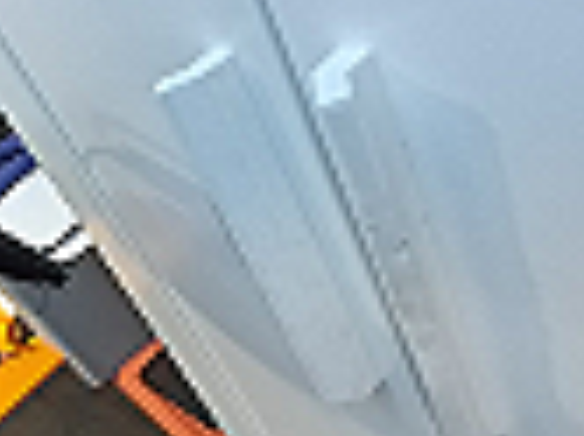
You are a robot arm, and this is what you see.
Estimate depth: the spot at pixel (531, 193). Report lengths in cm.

Approx. 20.1 centimetres

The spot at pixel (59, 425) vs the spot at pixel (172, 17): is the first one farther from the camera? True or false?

True

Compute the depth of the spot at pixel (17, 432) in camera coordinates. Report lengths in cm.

Approx. 157.8 centimetres

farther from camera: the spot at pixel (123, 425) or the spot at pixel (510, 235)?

The spot at pixel (123, 425)

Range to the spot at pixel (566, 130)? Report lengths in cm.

Approx. 17.8 centimetres

